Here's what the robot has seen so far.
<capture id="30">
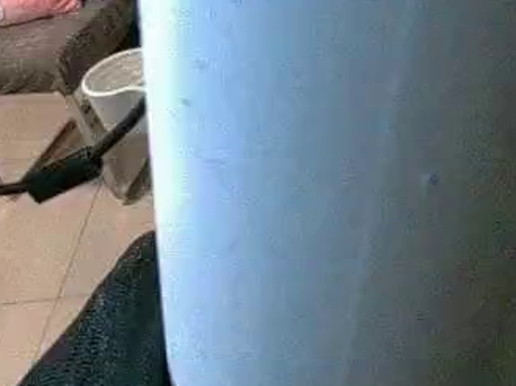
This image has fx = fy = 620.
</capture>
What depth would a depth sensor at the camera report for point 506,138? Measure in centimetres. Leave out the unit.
4.5
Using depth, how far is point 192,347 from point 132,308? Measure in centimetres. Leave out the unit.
1.6
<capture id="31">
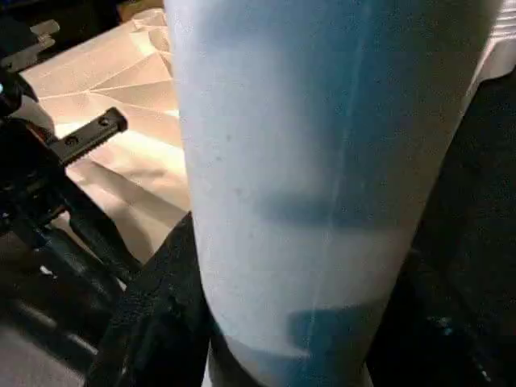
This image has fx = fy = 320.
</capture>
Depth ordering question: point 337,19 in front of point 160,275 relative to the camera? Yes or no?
yes
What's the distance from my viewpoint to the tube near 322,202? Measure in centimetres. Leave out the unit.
4.7
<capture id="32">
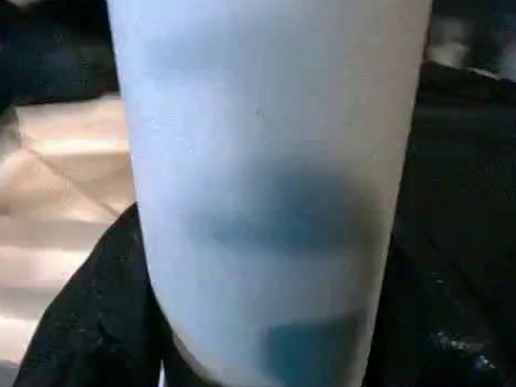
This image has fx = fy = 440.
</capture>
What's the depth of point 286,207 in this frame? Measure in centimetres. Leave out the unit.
6.2
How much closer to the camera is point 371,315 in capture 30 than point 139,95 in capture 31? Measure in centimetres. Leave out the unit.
21.9
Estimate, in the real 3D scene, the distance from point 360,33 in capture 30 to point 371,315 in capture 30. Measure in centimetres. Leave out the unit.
2.4
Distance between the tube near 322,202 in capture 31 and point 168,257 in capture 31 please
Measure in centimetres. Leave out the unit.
4.4
